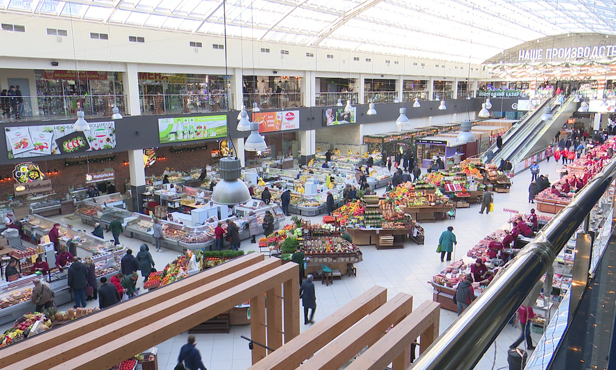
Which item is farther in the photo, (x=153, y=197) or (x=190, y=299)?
(x=153, y=197)

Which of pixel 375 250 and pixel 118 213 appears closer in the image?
pixel 375 250

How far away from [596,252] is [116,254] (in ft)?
38.1

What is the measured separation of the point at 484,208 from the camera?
52.4ft

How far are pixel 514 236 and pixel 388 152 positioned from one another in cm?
1826

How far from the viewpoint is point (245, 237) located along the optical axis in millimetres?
14023

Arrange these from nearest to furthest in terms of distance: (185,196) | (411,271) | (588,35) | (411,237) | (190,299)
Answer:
(190,299), (411,271), (411,237), (185,196), (588,35)

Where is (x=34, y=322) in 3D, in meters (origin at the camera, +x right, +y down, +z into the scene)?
(-4.69, 2.36, 7.59)

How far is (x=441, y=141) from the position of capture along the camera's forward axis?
2506cm

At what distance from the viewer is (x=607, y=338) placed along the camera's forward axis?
1.36m

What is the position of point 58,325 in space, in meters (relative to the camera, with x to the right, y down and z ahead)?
(-4.36, 2.44, 7.73)

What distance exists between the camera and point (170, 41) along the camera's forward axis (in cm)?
1798

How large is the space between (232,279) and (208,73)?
1786 centimetres

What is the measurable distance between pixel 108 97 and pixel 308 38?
38.3ft

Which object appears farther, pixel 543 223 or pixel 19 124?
pixel 19 124

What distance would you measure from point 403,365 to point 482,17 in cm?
2960

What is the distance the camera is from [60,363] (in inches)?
112

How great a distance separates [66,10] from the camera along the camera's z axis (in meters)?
14.9

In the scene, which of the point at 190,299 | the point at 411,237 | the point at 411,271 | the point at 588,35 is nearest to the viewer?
the point at 190,299

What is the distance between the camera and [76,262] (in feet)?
31.5

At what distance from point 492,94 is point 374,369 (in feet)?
137

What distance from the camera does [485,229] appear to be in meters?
14.4

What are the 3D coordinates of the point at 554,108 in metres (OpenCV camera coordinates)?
(17.63, -5.48, 31.64)
